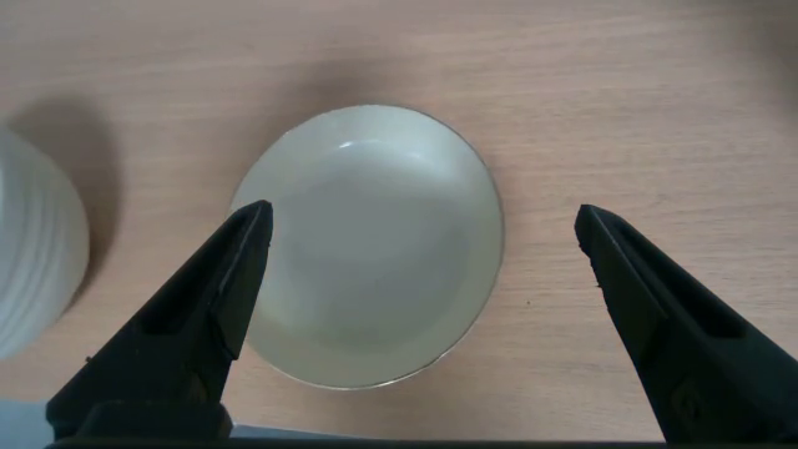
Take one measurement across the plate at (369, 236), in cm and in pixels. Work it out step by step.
Physical size ≈ 14.7 cm
Opposite edges: (352, 108), (389, 382)
Size in the image = √((389 - 352)² + (382 - 108)²) = 276 px
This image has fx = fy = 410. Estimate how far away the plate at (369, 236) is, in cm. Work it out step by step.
Distance from the camera = focal length × physical size / size in the image = 410 × 14.7 / 276 = 21.8 cm
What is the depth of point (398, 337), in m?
0.189
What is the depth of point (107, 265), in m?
0.244
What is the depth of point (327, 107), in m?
0.251
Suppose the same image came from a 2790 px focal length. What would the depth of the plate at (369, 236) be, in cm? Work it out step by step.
Distance from the camera = focal length × physical size / size in the image = 2790 × 14.7 / 276 = 148.6 cm
